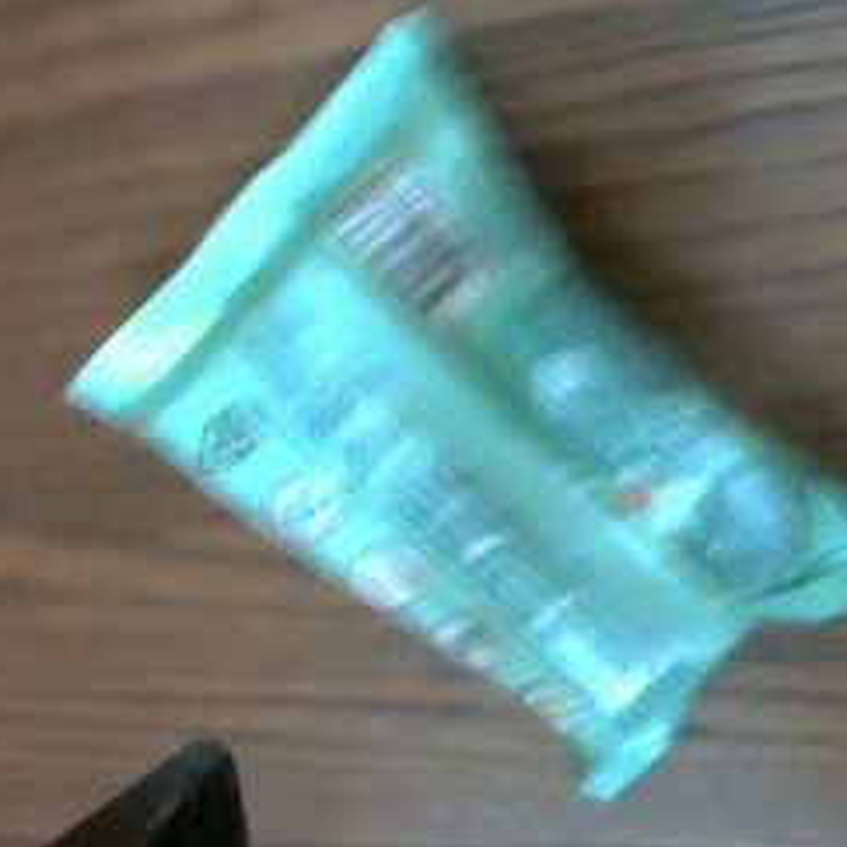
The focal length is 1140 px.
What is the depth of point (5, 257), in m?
0.217
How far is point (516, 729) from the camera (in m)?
0.234
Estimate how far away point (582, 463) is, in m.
0.194
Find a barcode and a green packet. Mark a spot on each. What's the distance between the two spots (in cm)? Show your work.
Barcode: at (411, 250), depth ~ 19.2 cm
Green packet: at (379, 365), depth ~ 19.4 cm
Difference in the image plane ~ 2.0 cm
Depth difference = 19.4 - 19.2 = 0.2 cm
Distance = sqrt(difference in the image plane**2 + depth difference**2) = sqrt(2.0**2 + 0.2**2) = 2.0 cm
